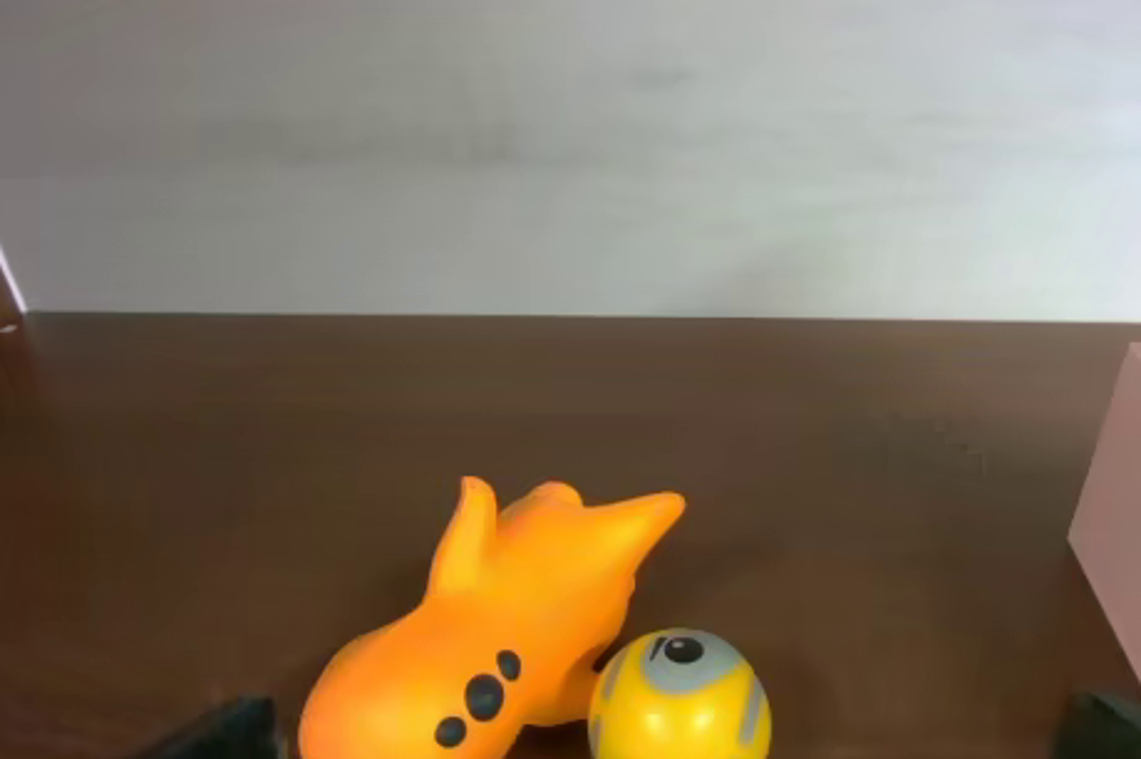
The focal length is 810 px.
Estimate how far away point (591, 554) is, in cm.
29.9
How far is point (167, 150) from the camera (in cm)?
56.7
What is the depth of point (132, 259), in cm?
61.2
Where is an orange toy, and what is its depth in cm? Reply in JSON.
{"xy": [472, 670], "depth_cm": 24.4}
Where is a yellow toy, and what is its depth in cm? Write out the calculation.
Location: (683, 723)
Edges: (589, 724), (770, 724)
Size in pixels = 770 − 589 = 181 px
Actual size ≈ 5.7 cm
Depth = focal length × actual size ÷ size in pixels = 810 × 5.7 ÷ 181 = 25.5 cm
